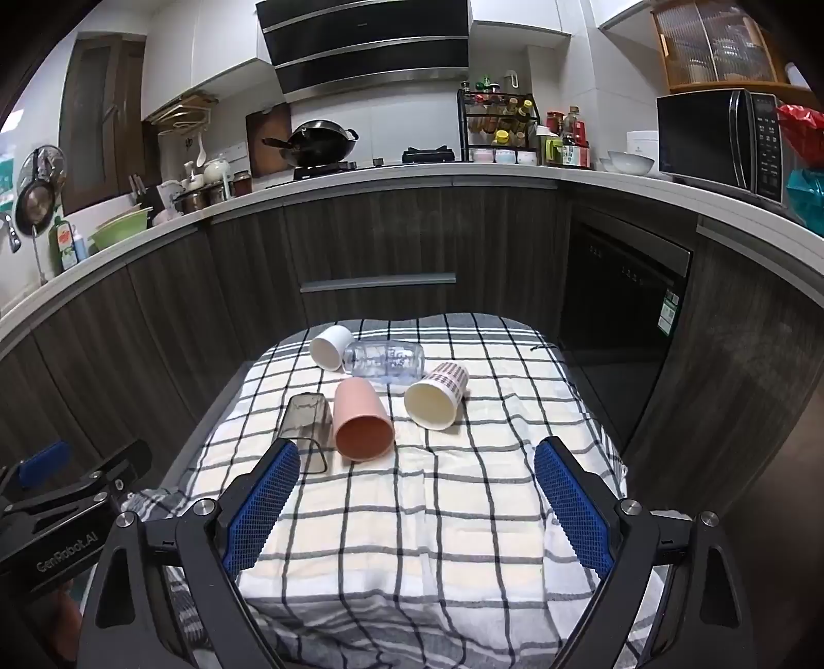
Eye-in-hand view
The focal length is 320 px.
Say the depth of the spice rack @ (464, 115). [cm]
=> 107.2 cm.
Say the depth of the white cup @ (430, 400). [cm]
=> 41.6 cm.
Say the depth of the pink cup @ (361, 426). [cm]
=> 39.3 cm.
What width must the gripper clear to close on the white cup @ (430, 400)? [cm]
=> 6.6 cm.
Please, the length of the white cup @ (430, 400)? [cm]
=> 9.8 cm.
